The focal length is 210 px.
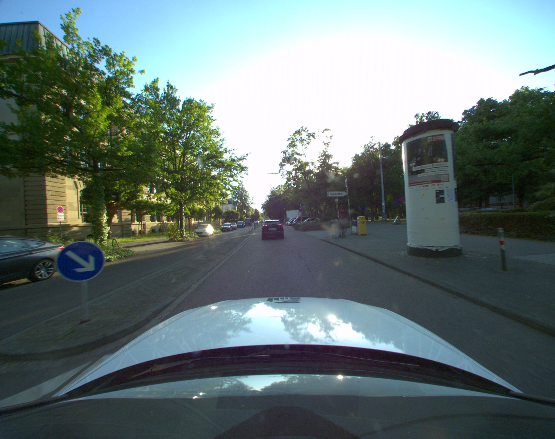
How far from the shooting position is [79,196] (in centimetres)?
2152

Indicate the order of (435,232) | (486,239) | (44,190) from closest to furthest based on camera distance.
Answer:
(435,232)
(486,239)
(44,190)

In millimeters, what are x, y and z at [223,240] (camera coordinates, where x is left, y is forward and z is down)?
(4860, 17325, 1831)

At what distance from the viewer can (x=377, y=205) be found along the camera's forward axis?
34.6m

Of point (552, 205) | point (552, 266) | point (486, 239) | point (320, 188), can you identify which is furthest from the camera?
point (320, 188)

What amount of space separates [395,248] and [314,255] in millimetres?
3292

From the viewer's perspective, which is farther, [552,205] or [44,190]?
[44,190]

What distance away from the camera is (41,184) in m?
18.1

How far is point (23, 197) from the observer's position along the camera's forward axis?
1819 centimetres

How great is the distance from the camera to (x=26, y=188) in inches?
710

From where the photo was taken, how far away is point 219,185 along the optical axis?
21.0 metres

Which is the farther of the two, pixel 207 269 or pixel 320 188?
pixel 320 188

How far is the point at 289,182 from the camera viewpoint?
1518 inches

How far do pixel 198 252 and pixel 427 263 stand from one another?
9871mm

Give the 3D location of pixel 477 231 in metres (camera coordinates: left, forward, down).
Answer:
(-9.90, 10.49, 0.67)

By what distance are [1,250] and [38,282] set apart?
130cm

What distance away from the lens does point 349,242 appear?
11385 mm

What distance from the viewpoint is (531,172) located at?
24.8 metres

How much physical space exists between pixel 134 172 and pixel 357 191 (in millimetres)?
30425

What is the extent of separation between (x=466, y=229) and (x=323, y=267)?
10109 mm

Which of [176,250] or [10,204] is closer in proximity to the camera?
[176,250]

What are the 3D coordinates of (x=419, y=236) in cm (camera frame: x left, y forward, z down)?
(-451, 675, 57)

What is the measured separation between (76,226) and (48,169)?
13813 millimetres
